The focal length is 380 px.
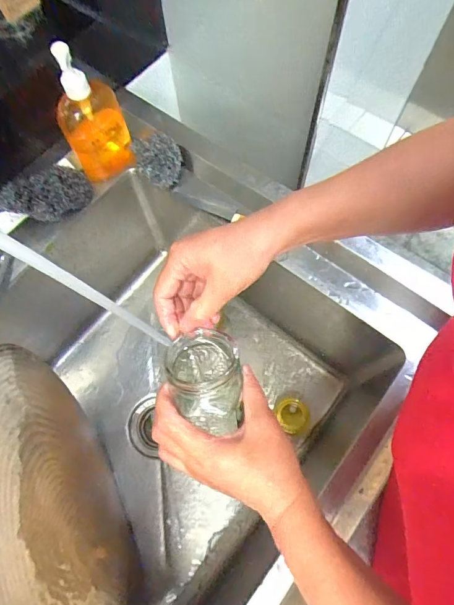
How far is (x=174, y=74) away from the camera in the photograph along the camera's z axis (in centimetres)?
73.8

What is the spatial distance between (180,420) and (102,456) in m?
0.477

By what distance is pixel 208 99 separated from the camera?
800 mm

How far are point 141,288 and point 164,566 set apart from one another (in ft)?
1.705

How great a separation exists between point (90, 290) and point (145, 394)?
40.0cm

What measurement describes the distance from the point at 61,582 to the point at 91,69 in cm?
74.4

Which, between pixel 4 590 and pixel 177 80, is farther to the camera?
pixel 177 80

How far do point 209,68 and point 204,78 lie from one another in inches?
1.19

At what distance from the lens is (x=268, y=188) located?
55.8 cm

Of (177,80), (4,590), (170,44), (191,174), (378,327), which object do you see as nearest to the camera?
(4,590)

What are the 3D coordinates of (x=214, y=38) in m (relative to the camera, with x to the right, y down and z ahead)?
(-0.021, -0.441, 0.638)

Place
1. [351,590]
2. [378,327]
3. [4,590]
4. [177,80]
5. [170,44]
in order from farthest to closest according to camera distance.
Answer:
[177,80] → [170,44] → [378,327] → [4,590] → [351,590]

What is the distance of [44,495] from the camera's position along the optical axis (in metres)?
0.452

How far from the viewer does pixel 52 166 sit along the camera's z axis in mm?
554

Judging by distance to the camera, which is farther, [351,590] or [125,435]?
[125,435]

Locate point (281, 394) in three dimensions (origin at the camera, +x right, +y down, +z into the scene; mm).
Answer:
(105, 180, 744)

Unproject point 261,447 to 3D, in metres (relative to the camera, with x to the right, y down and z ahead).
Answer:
(0.028, 0.116, 0.304)

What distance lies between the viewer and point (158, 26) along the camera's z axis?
646 millimetres

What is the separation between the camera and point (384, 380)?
22.00 inches

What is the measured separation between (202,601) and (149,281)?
1.957 feet

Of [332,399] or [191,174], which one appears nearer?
[191,174]

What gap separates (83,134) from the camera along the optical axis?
0.542m

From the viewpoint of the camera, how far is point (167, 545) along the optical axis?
663mm
